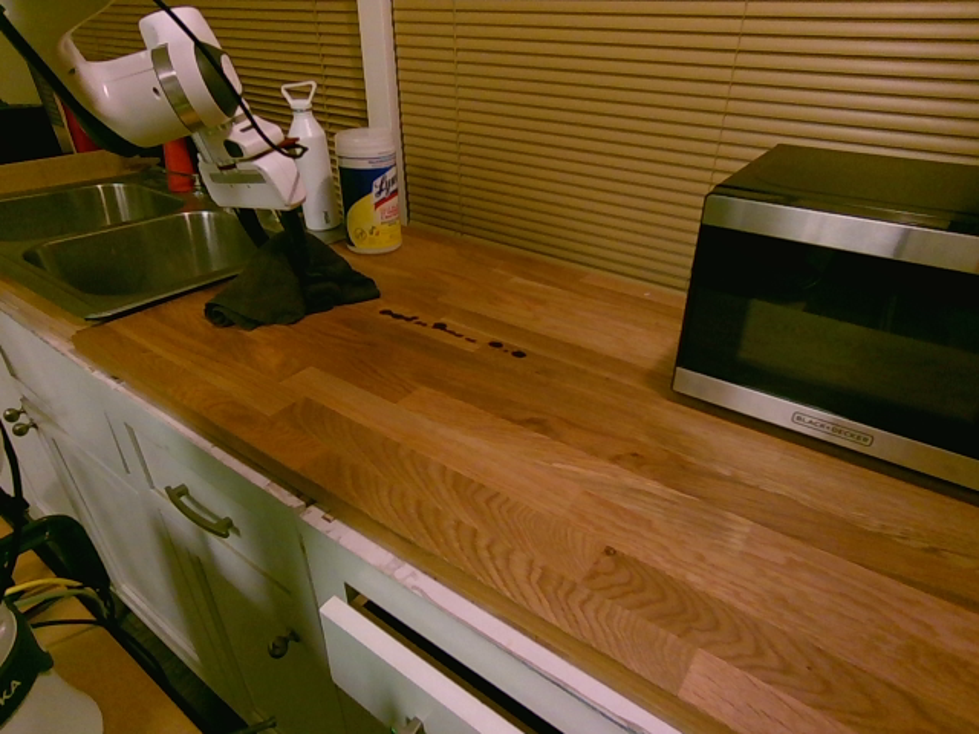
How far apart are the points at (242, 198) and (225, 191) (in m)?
0.040
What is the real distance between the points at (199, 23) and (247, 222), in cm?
27.3
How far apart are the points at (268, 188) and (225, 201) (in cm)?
13.3
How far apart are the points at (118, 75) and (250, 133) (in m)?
0.155
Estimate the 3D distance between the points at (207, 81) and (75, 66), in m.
0.124
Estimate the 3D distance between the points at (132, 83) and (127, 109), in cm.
2.8
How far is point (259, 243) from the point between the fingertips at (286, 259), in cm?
5.0
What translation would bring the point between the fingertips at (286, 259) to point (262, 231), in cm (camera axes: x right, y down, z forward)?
-3.9, -4.3, 0.2
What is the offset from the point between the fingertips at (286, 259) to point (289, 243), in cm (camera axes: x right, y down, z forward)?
2.3, -1.3, -5.5
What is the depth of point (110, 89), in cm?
66.7
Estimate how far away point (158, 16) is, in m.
0.714
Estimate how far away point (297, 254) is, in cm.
89.9
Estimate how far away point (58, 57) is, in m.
0.574
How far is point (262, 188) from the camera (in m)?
0.828
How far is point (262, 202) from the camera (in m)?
0.850
